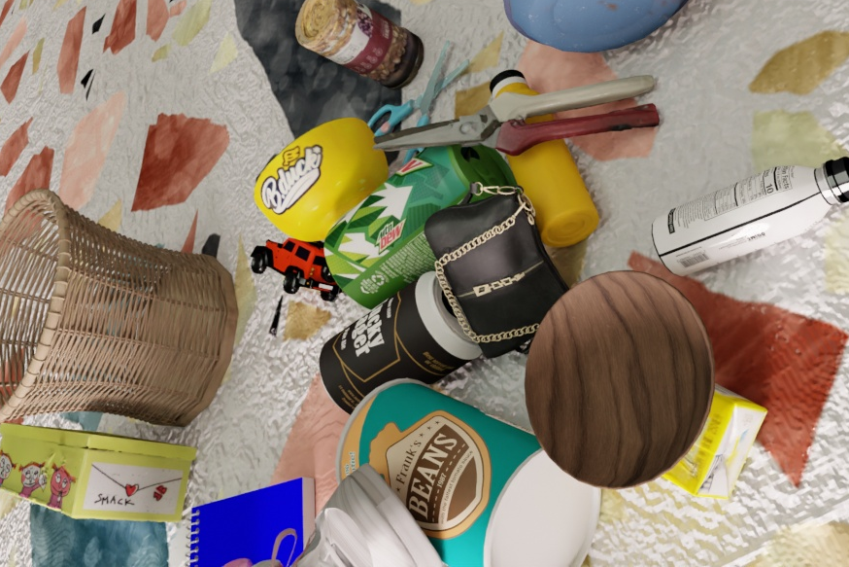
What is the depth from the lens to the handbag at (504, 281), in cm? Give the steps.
Opposite edges: (465, 197), (530, 343)
Physical size across the line of sight ≈ 10.8 cm
Size in pixels = √((530 - 465)² + (343 - 197)²) = 160 px
Focal length ≈ 890 px
Distance = focal length · physical size / size in pixels = 890 · 10.8 / 160 = 60.1 cm
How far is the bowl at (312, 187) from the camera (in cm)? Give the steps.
Opposite edges: (271, 222), (370, 128)
Physical size across the line of sight ≈ 11.7 cm
Size in pixels = √((370 - 271)² + (222 - 128)²) = 137 px
Distance = focal length · physical size / size in pixels = 890 · 11.7 / 137 = 76.0 cm
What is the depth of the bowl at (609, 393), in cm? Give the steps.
Opposite edges: (620, 270), (620, 488)
Physical size across the line of sight ≈ 12.2 cm
Size in pixels = 488 - 270 = 218 px
Distance = focal length · physical size / size in pixels = 890 · 12.2 / 218 = 49.8 cm
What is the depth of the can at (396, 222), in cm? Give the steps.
Opposite edges: (339, 287), (495, 151)
Physical size across the line of sight ≈ 15.9 cm
Size in pixels = √((495 - 339)² + (287 - 151)²) = 207 px
Distance = focal length · physical size / size in pixels = 890 · 15.9 / 207 = 68.4 cm
